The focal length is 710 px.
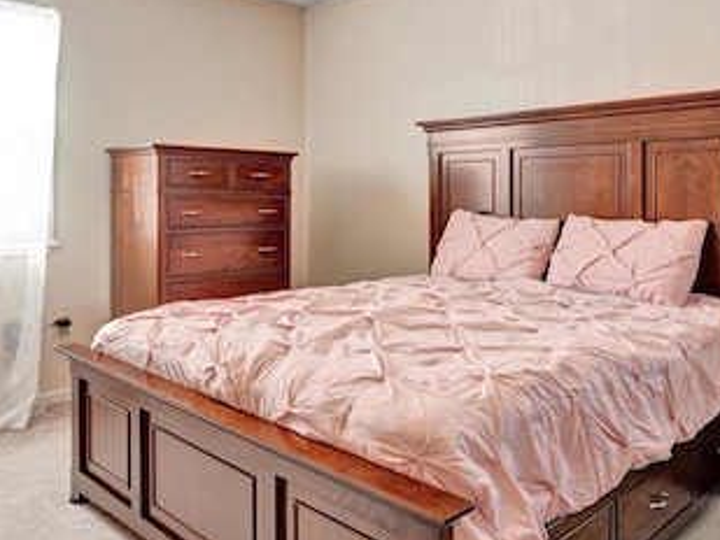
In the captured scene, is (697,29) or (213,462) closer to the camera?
(213,462)

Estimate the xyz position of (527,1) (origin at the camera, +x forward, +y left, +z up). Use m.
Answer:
(4.00, -0.94, 1.53)

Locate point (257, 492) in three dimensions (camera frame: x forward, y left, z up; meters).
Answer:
(1.90, 0.28, -0.58)

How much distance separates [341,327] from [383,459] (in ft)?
2.59

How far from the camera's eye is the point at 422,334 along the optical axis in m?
2.39

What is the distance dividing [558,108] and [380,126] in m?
1.36

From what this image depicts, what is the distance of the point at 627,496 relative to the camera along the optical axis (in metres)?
2.19

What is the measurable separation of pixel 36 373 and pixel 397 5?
10.5 ft

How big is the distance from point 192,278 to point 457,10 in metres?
2.30

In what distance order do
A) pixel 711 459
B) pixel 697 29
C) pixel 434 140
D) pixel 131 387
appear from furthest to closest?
pixel 434 140 → pixel 697 29 → pixel 711 459 → pixel 131 387

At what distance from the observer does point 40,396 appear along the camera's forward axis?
3.98 metres

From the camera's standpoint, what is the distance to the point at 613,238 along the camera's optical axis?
3375 millimetres

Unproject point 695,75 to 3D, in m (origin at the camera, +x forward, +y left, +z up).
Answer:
(3.47, -1.58, 0.94)

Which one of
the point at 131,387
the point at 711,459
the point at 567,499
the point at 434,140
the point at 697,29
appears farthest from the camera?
the point at 434,140

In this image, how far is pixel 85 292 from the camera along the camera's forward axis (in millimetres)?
4101

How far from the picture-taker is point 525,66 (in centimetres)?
405

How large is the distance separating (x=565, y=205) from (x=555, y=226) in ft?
0.67

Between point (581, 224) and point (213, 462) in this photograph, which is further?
point (581, 224)

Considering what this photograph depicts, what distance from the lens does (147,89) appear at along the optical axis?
4.28 metres

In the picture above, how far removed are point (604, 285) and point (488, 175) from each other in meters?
1.12

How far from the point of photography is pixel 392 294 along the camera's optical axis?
3.19 metres

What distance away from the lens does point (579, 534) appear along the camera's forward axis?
6.37ft
